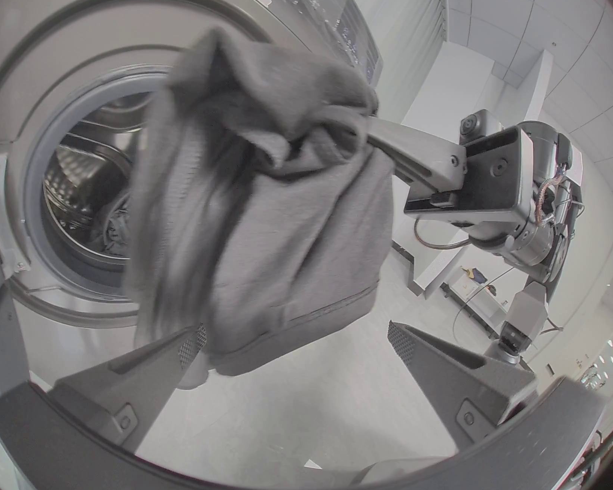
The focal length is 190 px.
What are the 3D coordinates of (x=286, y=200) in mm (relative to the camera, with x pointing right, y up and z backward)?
(-9, 19, -80)

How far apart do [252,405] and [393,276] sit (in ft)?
5.466

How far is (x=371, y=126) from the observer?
3.76 inches

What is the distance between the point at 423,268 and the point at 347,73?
2043mm

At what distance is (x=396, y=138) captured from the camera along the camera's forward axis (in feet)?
0.314

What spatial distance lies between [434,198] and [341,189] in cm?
8.0

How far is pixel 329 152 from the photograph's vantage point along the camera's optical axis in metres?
0.071

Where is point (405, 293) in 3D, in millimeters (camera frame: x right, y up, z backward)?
(904, -445, -1658)

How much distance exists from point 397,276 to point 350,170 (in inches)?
78.77

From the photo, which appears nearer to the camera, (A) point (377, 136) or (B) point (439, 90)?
(A) point (377, 136)

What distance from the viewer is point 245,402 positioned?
0.450m

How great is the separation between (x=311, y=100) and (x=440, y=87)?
2825 millimetres

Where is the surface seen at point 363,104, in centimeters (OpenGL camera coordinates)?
(2.7, 6.3, -7.3)

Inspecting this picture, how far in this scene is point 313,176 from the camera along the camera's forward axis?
81mm

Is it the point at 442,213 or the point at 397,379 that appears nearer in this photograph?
the point at 442,213

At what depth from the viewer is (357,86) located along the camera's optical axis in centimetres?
6.3

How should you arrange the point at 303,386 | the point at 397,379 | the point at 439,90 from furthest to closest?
the point at 439,90 → the point at 397,379 → the point at 303,386

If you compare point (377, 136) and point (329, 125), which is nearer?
point (329, 125)

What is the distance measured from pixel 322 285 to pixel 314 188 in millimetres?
47

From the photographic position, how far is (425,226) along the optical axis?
2151 mm

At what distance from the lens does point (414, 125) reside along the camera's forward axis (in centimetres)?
188.9

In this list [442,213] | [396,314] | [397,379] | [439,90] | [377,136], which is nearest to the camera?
[377,136]

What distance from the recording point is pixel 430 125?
71.22 inches
